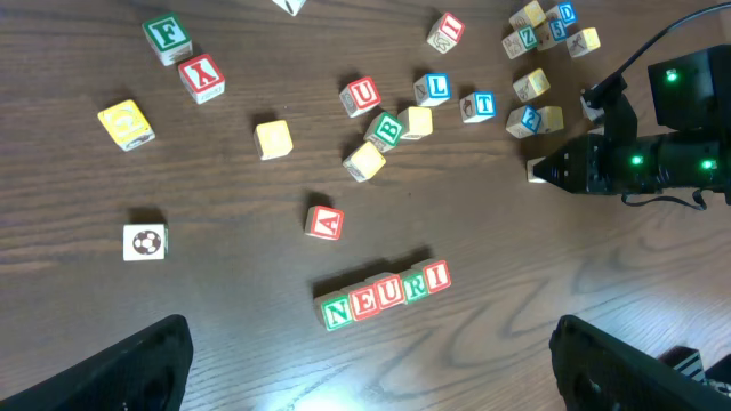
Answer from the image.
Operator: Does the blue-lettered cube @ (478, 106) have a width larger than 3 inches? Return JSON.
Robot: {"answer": false}
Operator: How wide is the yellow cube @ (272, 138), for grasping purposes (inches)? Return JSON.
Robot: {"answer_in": 1.3}
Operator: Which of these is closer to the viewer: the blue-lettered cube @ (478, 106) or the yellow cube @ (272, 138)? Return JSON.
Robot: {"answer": "yellow cube"}
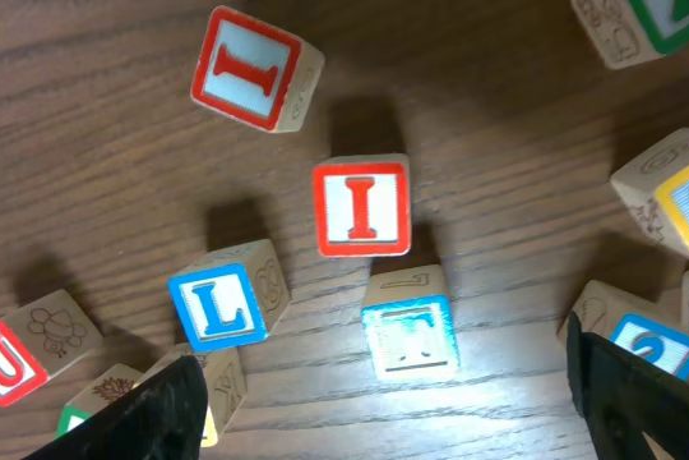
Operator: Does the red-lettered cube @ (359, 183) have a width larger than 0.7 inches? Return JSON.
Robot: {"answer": true}
